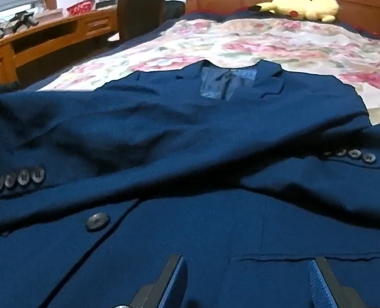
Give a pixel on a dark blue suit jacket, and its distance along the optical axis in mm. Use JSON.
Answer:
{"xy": [210, 233], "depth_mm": 168}

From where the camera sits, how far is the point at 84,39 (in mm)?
1553

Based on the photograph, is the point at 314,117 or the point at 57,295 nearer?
the point at 57,295

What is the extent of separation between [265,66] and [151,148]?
1.084ft

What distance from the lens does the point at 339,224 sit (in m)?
0.158

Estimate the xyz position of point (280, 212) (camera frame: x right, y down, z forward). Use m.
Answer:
(0.062, 0.040, 0.178)

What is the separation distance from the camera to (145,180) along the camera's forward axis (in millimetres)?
207

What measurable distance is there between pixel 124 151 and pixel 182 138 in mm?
52

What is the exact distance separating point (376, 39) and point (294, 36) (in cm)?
51.0

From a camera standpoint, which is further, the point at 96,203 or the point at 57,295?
the point at 96,203

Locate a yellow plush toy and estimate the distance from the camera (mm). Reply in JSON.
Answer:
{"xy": [305, 5], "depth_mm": 1290}

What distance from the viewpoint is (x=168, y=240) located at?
166 millimetres

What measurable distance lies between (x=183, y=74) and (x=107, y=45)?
4.746 feet

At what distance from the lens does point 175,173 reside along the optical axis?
0.681 feet

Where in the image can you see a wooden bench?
(12, 44)

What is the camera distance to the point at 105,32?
1.696 meters

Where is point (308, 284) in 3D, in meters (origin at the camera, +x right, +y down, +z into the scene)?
(0.061, 0.069, 0.121)

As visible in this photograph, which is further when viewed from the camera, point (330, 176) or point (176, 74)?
point (176, 74)

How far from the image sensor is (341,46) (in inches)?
36.27

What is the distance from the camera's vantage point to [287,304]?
4.45 inches
